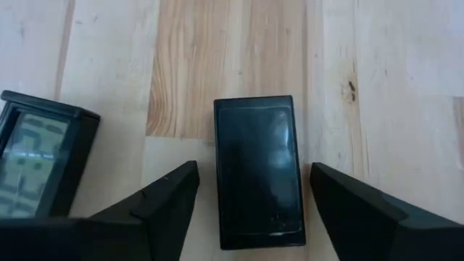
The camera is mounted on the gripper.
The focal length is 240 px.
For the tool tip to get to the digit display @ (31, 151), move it 9.3 cm left, 1.5 cm up and 0.9 cm back.
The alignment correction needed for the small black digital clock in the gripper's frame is 8.6 cm left and 2.3 cm up.
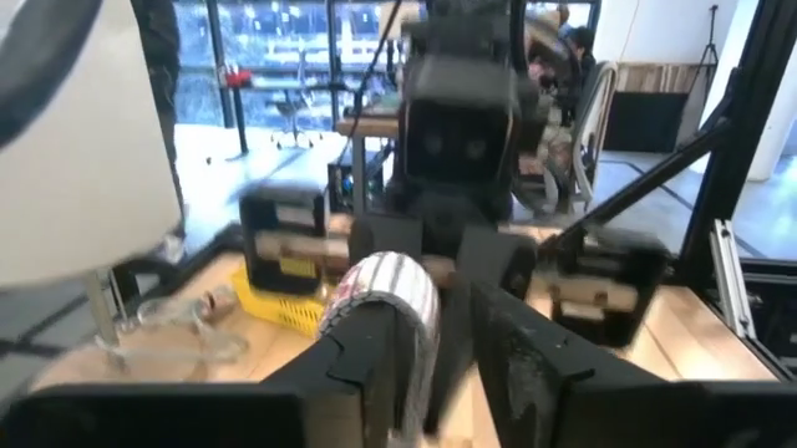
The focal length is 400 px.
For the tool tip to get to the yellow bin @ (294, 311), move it 13.6 cm left, 19.7 cm down and 31.1 cm forward.
